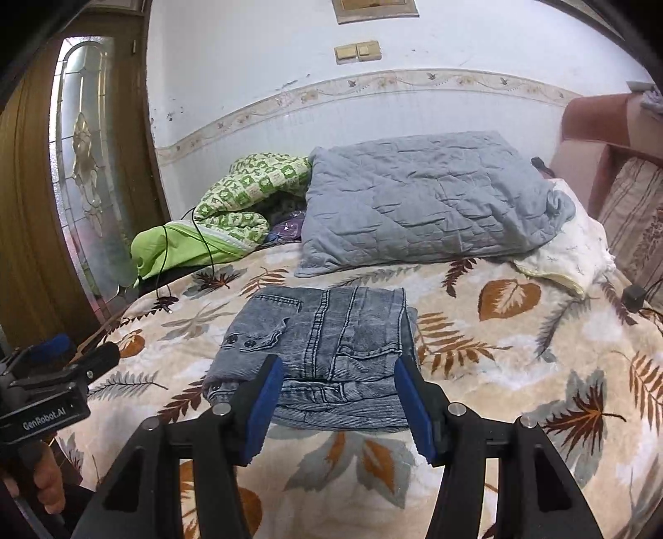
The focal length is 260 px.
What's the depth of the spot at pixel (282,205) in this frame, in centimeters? 81.7
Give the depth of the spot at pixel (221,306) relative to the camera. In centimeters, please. 49.6
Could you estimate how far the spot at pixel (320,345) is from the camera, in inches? 10.6
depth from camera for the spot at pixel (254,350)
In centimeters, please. 27.2
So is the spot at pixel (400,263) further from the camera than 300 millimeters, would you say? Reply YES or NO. YES
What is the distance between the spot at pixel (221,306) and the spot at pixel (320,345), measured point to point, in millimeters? 319
